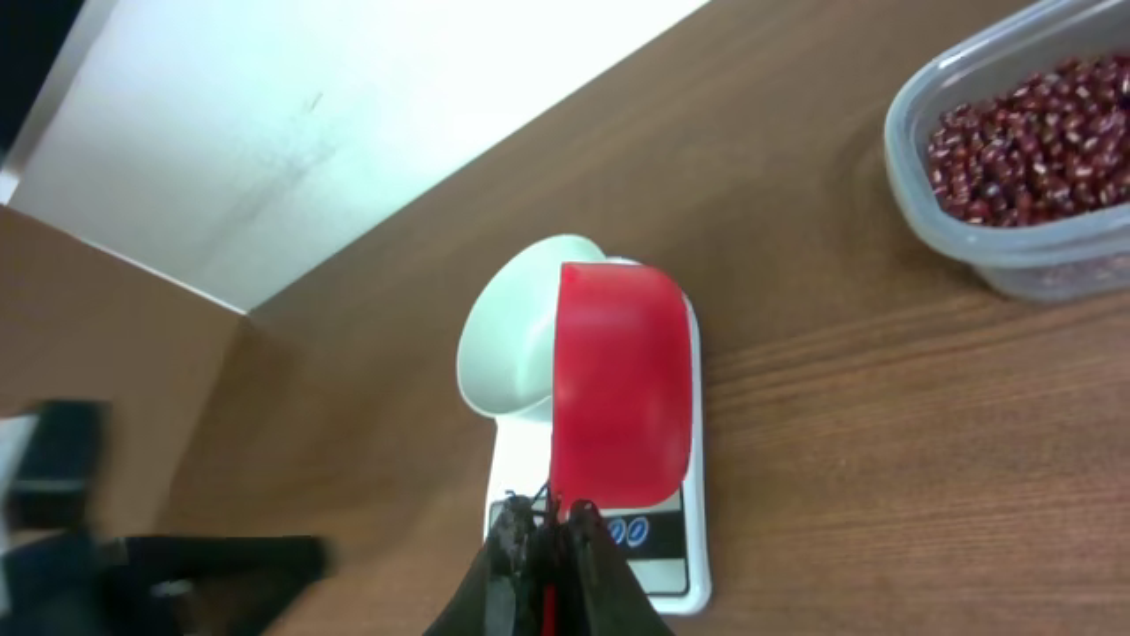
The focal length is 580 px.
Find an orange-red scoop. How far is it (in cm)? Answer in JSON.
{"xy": [622, 343], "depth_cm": 10.8}
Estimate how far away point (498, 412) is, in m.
0.323
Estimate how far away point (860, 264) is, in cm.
31.5
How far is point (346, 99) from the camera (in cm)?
66.1
